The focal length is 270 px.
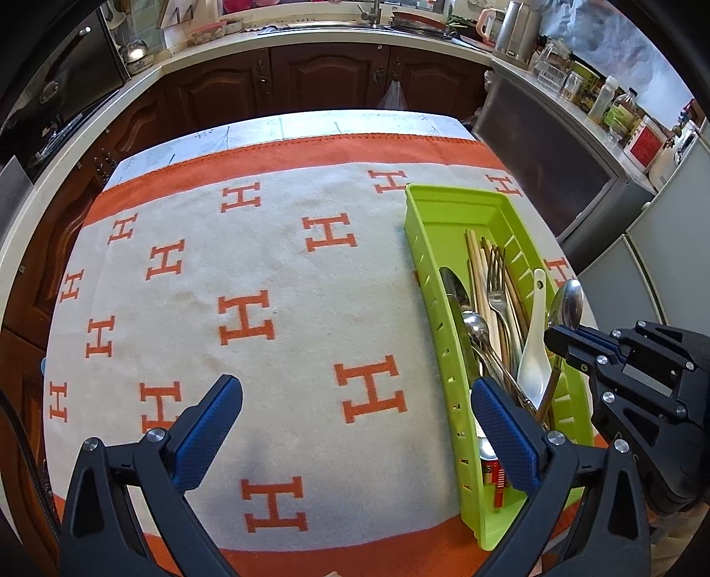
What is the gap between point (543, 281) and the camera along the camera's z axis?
0.644 feet

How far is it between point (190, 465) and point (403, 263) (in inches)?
8.85

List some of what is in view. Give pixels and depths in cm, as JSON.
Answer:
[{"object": "small metal spoon", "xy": [475, 320], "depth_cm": 21.1}, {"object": "large metal spoon", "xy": [570, 302], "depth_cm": 13.6}, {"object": "lime-green utensil tray", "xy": [444, 213], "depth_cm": 25.9}, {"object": "grey appliance", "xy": [546, 151], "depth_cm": 51.9}, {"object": "white ceramic spoon", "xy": [533, 355], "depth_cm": 19.1}]

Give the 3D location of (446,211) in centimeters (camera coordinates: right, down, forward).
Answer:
(9.5, -9.2, 25.7)

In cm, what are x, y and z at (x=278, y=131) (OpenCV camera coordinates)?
(-11.4, -26.1, 34.9)

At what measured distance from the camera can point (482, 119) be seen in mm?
738

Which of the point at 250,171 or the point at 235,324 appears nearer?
the point at 235,324

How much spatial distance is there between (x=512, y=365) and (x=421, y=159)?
11.11 inches

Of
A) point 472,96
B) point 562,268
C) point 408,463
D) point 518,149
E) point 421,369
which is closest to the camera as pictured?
point 408,463

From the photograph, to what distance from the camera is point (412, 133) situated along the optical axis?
1.213 ft

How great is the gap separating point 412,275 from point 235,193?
0.22 m

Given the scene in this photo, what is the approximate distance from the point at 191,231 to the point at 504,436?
1.015ft

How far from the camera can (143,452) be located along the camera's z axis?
0.05 metres

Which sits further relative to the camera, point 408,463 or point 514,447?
point 408,463

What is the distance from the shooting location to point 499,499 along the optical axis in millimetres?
150

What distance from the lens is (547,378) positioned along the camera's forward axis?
184mm

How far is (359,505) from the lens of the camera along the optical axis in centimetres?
15.4

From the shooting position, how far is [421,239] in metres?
0.21
